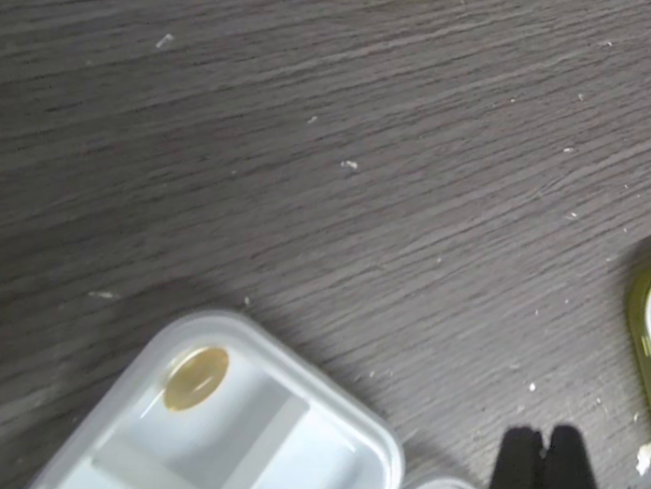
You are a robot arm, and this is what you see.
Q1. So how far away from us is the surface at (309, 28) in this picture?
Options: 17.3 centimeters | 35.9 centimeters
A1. 17.3 centimeters

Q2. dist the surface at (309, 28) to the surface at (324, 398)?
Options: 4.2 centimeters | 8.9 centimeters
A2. 8.9 centimeters

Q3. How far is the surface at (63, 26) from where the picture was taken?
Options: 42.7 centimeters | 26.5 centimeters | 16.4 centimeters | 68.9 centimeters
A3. 16.4 centimeters

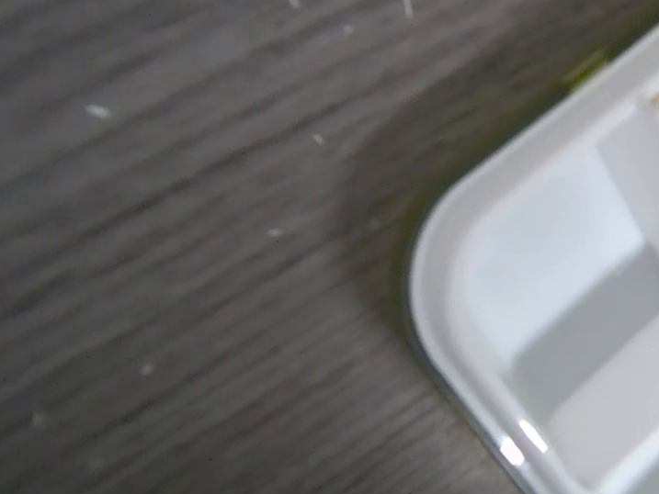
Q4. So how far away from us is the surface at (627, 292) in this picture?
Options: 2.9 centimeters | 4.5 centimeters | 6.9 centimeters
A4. 6.9 centimeters

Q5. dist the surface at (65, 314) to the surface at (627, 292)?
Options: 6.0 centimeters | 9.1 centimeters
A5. 6.0 centimeters

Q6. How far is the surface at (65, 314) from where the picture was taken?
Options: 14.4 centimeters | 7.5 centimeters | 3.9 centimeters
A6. 7.5 centimeters

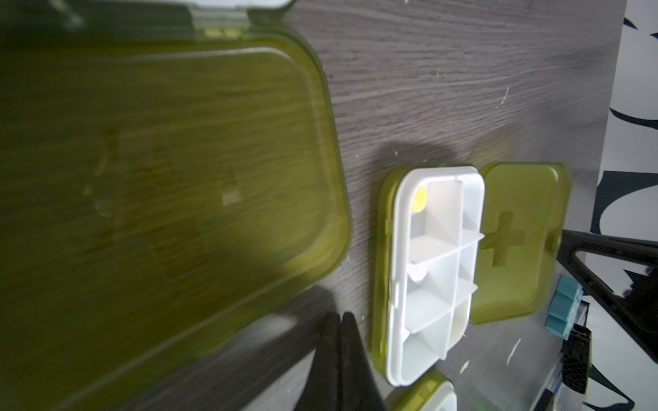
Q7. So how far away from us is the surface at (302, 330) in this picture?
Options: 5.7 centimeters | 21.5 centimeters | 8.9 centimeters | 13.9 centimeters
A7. 8.9 centimeters

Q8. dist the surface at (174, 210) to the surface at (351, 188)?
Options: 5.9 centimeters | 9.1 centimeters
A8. 5.9 centimeters

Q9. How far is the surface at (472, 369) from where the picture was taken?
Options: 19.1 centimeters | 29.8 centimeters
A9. 19.1 centimeters

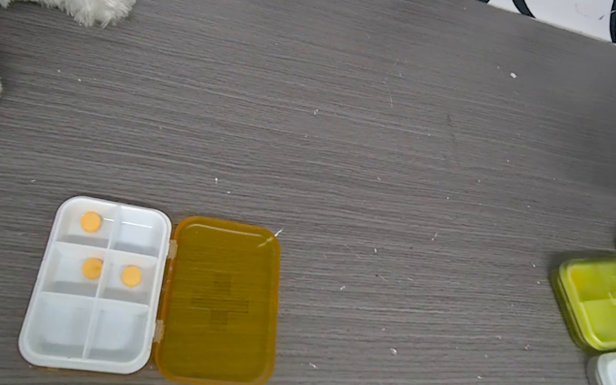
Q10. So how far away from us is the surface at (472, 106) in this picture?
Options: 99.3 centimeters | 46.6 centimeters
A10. 46.6 centimeters

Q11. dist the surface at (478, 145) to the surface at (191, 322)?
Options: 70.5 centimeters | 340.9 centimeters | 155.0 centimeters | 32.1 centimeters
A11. 32.1 centimeters

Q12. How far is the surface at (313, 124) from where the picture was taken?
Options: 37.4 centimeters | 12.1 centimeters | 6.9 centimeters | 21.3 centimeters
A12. 37.4 centimeters

